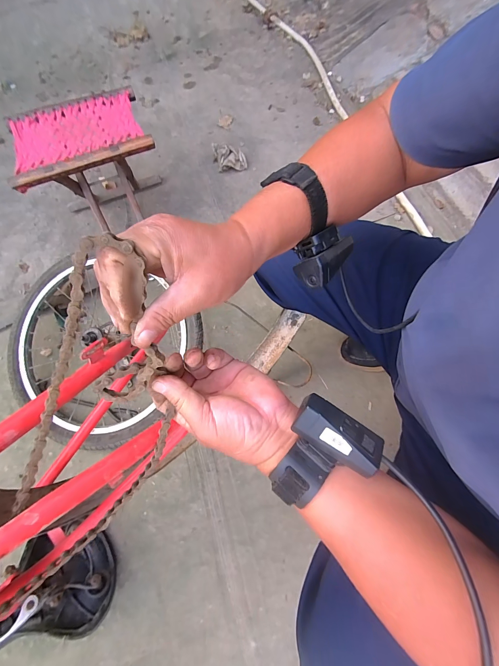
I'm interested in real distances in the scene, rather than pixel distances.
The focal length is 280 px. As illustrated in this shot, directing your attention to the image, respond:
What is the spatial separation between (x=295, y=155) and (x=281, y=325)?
70.5cm

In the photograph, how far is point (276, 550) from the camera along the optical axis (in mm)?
602

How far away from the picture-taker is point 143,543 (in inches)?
23.82

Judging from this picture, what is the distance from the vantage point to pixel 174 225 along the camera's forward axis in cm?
19.7

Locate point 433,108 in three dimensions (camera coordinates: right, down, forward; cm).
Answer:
(13.8, -17.0, 21.1)

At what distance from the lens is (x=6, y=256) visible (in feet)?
2.814

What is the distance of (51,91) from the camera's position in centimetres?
117.4

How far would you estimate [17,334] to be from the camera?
0.668 meters

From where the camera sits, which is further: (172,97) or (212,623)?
(172,97)

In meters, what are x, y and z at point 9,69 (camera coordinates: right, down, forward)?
(-1.068, -1.176, 1.178)

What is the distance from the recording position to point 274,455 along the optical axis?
0.829ft

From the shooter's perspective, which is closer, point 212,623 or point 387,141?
point 387,141

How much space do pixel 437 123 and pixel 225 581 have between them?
0.772 m

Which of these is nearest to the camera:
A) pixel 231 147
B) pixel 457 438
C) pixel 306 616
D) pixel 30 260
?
pixel 457 438

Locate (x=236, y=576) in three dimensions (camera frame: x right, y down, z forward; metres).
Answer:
(-0.027, 0.479, 0.587)

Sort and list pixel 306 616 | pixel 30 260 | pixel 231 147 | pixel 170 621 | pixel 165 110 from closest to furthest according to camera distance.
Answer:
pixel 306 616 < pixel 170 621 < pixel 30 260 < pixel 231 147 < pixel 165 110

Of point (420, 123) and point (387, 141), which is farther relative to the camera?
point (387, 141)

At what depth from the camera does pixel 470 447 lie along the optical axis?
0.660 feet

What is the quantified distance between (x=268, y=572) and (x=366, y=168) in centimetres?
70.2

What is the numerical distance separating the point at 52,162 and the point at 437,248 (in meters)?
0.786

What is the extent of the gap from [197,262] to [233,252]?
0.032 m

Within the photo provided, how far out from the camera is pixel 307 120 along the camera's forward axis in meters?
1.029

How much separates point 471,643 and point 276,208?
0.328m
